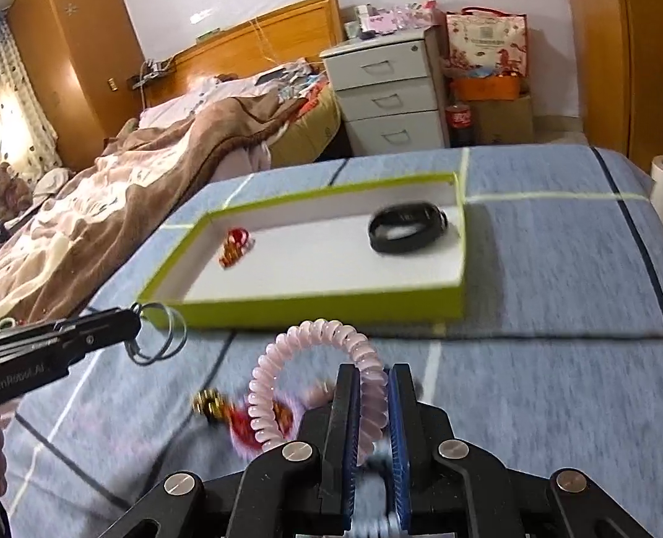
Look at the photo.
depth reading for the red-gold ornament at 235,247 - 37.9 centimeters.
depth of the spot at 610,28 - 68.4 centimeters.
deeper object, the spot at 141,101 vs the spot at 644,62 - The spot at 141,101.
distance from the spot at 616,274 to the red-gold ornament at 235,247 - 34.1 centimeters.
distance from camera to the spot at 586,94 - 117.8 centimeters.
